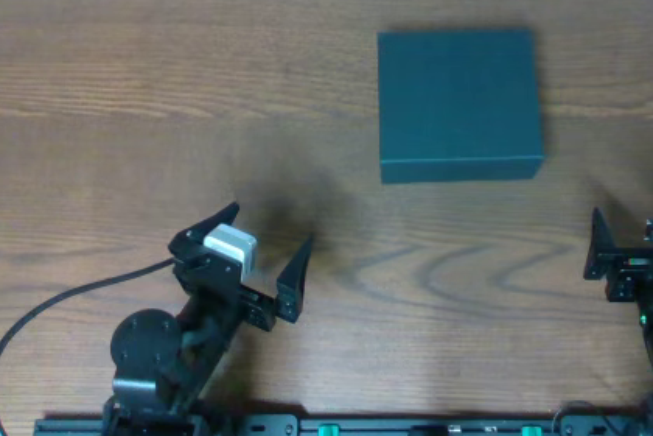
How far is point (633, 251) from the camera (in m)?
0.743
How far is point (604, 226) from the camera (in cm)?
78.0
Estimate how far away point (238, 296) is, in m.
0.672
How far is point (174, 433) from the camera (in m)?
0.615
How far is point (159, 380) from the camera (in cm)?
56.7
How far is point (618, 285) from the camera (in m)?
0.753
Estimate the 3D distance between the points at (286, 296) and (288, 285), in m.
0.017
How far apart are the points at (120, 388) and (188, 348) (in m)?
0.063
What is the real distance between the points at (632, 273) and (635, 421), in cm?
14.6
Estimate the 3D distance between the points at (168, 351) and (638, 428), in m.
0.454
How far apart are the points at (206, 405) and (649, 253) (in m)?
0.476
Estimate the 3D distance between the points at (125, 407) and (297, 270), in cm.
19.2
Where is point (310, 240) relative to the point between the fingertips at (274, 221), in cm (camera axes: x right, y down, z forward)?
4.1, 1.8, -1.9
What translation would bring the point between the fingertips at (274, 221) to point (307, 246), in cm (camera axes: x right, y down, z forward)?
3.8, 2.3, -2.7
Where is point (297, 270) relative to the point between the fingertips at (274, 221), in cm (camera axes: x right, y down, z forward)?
3.3, 4.3, -5.3
